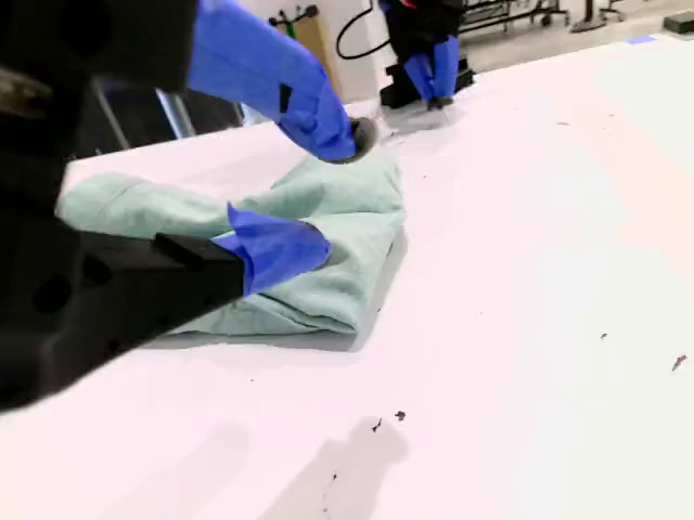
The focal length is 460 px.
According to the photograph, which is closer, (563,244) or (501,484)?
(501,484)

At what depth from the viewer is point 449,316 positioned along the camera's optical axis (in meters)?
0.163

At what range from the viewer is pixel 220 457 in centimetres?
13.0

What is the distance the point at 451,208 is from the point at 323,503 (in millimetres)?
172

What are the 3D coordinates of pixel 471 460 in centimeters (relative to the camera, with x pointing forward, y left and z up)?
(11.1, -2.3, -5.4)

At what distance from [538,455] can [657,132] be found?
24.7 centimetres

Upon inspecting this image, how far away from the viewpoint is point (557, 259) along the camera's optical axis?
179mm

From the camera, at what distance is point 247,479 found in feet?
0.400

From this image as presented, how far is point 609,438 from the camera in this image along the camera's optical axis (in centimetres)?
10.8

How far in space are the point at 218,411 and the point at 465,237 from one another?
0.420 feet

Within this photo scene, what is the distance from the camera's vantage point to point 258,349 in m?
0.172

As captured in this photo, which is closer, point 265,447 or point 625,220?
point 265,447

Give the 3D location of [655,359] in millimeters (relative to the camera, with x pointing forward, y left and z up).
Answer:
(125, -74, -31)

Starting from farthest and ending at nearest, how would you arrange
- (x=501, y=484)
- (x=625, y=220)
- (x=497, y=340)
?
(x=625, y=220)
(x=497, y=340)
(x=501, y=484)

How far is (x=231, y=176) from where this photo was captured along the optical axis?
443mm

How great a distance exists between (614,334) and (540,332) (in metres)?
0.020

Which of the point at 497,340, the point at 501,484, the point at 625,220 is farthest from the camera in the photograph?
the point at 625,220

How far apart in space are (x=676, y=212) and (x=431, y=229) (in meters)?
0.100

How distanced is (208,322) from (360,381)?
75mm

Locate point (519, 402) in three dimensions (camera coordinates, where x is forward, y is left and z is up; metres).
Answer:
(0.123, -0.039, -0.043)

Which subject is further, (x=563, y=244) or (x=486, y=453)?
(x=563, y=244)

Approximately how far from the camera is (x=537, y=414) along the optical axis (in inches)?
4.65

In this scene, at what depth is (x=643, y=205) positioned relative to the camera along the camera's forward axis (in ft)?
0.660
